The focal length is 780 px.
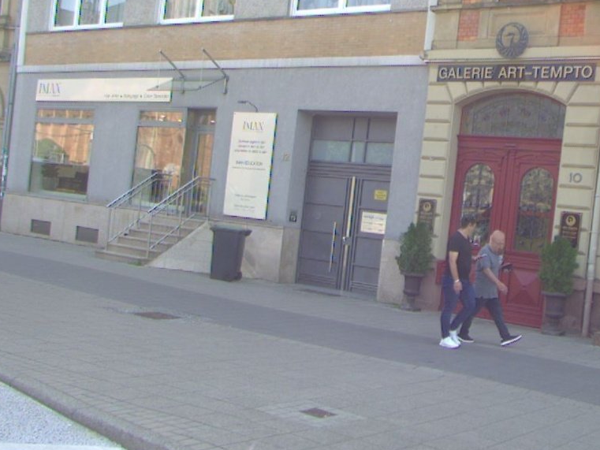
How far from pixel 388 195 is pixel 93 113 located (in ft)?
41.5

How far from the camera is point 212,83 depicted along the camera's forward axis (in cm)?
1828

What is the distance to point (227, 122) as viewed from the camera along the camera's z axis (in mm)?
17937

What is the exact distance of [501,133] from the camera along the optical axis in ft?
45.0

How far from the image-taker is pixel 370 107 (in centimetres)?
1541

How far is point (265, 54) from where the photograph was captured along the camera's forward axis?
1729cm

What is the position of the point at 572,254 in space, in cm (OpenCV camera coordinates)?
(436, 44, 1200)

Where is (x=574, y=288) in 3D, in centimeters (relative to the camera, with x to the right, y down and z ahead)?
(448, 99, 1223)

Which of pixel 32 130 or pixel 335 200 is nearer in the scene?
pixel 335 200

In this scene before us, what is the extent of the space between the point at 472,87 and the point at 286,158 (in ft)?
15.1

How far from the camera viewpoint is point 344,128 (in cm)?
1651

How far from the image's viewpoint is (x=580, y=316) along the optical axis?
12.3m

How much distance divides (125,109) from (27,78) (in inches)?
172

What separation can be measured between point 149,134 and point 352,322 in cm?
1034

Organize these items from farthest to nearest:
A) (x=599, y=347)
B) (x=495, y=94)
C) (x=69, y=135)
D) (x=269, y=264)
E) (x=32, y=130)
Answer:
(x=69, y=135) > (x=32, y=130) > (x=269, y=264) > (x=495, y=94) > (x=599, y=347)

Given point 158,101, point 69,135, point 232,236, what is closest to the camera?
point 232,236

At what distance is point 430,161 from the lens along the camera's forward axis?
559 inches

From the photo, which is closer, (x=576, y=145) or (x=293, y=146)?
(x=576, y=145)

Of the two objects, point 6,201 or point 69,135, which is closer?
point 6,201

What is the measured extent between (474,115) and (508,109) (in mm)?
675

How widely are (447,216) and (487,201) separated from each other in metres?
0.81

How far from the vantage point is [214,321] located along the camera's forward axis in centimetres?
1042

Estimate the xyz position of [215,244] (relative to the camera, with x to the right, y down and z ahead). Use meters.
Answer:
(-1.62, 0.38, 15.77)
